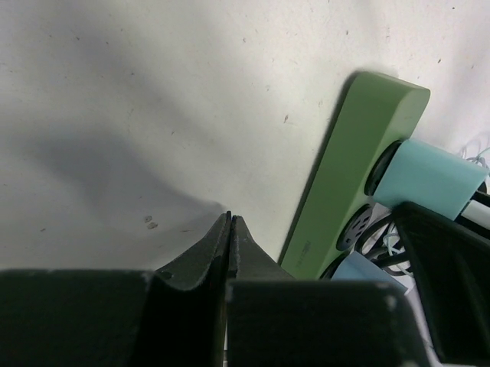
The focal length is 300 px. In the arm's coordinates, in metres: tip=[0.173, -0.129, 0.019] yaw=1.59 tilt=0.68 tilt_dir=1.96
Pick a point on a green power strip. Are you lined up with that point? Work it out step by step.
Green power strip: pixel (383, 106)
Spot straight below the gripper: (217, 206)
Offset right in the image ≈ 0.082 m
Offset up in the image ≈ 0.046 m
Image right, in the arm's axes = (cos(yaw), sin(yaw)) = (cos(1.59), sin(1.59)) = (-0.019, 1.000)
Image up, in the arm's axes = (-sin(yaw), cos(yaw)) = (-1.000, -0.019)
Move = offset right * image right + offset up * image up = 0.082 * (-0.019, 1.000) + 0.046 * (-1.000, -0.019) = (-0.048, 0.081) m
Goal = tip + move = (0.173, -0.129) + (-0.048, 0.081) = (0.125, -0.048) m
Distance to move = sqrt((-0.048)^2 + 0.081^2) = 0.094 m
Lined up (within 0.02 m)? 0.094 >= 0.02, so no
